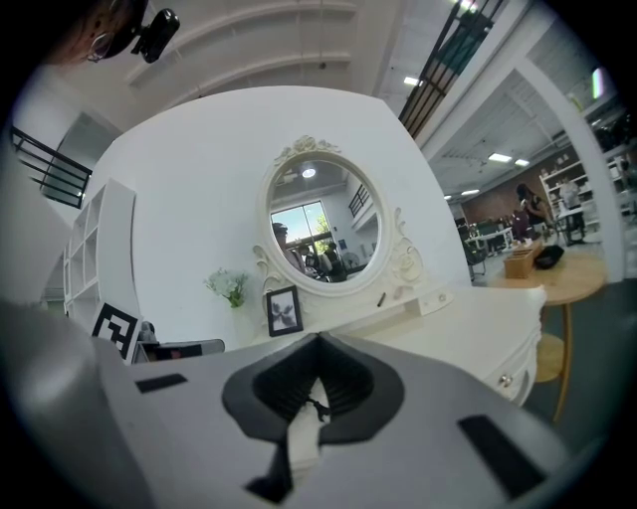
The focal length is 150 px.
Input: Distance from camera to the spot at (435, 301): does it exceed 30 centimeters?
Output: Yes
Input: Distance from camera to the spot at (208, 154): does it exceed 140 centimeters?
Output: No
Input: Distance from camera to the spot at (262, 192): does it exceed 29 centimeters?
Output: Yes
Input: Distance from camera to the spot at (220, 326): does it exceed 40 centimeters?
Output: Yes
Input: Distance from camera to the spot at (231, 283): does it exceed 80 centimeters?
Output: No
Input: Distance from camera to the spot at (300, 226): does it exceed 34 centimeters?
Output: Yes
